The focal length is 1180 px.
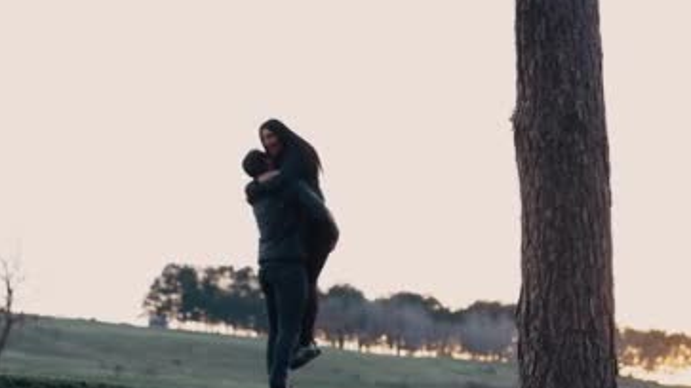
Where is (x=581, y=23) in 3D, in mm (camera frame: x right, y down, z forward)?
(1407, -1017, 6973)

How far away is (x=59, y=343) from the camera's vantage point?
52.4 metres

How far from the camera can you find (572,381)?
6.68 metres

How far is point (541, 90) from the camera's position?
271 inches

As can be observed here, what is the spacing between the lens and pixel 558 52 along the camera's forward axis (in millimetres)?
6898

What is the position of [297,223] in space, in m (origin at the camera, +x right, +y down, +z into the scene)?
(-0.48, 0.30, 12.01)

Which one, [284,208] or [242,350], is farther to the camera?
[242,350]

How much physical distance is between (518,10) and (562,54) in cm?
42

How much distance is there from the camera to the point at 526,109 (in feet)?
22.9

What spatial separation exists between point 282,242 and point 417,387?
120ft

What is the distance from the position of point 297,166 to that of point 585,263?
5.56m

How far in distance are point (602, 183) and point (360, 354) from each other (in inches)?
2226

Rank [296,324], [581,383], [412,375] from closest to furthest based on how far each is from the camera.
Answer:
[581,383] → [296,324] → [412,375]

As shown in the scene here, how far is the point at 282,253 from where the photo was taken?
11.9m

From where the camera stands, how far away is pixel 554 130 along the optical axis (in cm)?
683

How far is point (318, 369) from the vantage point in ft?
168

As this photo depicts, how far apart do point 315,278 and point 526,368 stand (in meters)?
5.59

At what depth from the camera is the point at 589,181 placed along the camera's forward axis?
682cm

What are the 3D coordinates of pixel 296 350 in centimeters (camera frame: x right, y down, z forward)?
(-51, 162, 1221)

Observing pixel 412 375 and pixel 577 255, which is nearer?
pixel 577 255

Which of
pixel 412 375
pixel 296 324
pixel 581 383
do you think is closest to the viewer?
pixel 581 383

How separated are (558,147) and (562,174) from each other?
0.16 m

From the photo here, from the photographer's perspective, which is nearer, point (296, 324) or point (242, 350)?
point (296, 324)
